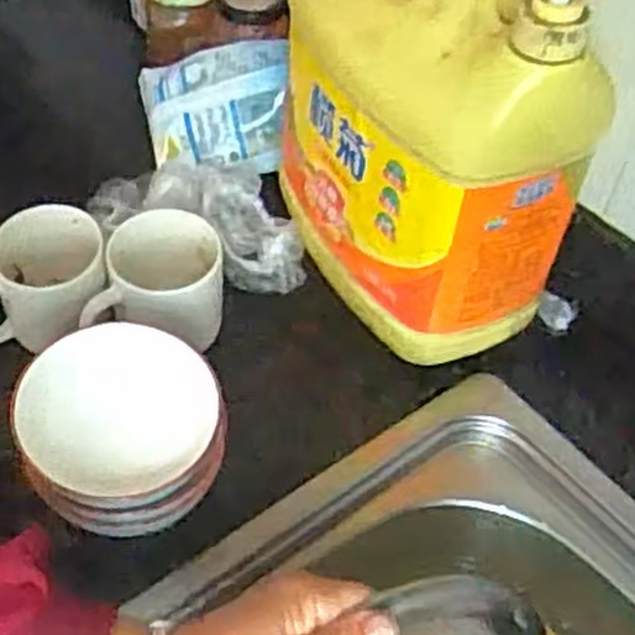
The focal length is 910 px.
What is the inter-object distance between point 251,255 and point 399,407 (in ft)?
0.50

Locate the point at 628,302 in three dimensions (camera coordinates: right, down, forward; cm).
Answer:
(20.3, -1.1, 63.2)

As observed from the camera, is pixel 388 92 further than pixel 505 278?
No

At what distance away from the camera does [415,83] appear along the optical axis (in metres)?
0.50

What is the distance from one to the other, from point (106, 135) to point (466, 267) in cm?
41.2

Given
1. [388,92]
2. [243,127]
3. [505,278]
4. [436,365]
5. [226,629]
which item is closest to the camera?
[226,629]

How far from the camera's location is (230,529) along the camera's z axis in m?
0.55

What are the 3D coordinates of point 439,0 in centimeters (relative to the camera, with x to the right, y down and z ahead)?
(6.4, -16.9, 49.5)

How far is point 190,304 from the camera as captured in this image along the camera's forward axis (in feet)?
2.04

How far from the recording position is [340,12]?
0.54 m

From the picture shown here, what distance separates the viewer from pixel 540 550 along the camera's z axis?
59.2cm

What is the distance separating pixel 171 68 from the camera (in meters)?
0.74

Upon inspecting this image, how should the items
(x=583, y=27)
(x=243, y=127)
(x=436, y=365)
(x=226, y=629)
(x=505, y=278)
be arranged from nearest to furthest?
(x=226, y=629)
(x=583, y=27)
(x=505, y=278)
(x=436, y=365)
(x=243, y=127)

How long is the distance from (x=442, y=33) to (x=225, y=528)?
30.8 cm

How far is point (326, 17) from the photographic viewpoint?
544 mm

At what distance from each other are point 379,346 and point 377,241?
104mm

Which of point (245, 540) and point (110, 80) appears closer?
point (245, 540)

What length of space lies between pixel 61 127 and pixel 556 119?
0.49 m

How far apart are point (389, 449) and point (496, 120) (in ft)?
0.74

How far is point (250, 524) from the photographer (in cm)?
54.8

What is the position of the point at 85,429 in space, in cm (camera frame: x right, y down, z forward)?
(-13.1, 6.4, 50.4)

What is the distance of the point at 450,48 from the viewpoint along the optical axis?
1.600 ft

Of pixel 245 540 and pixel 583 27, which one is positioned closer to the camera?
pixel 583 27
